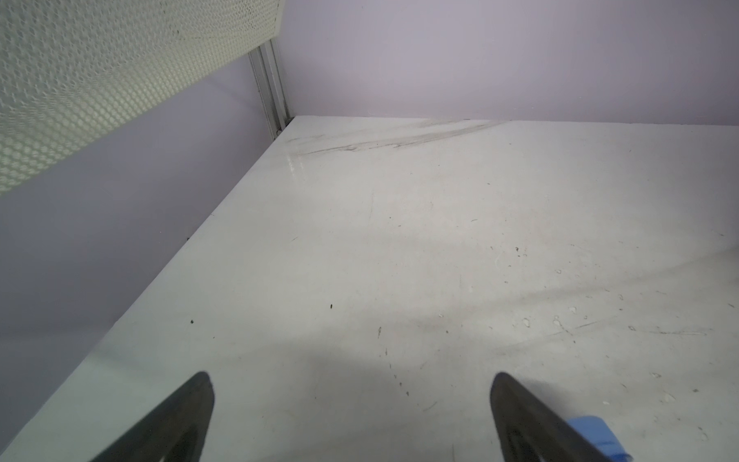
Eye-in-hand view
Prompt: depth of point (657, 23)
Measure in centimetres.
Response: 30.8 cm

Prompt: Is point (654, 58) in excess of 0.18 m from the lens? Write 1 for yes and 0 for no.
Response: 1

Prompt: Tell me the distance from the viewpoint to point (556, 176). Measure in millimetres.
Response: 290 mm

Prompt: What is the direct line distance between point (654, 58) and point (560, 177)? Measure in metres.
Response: 0.183 m

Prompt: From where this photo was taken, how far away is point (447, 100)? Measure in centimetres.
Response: 40.4 cm

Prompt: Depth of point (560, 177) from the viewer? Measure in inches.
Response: 11.4 in

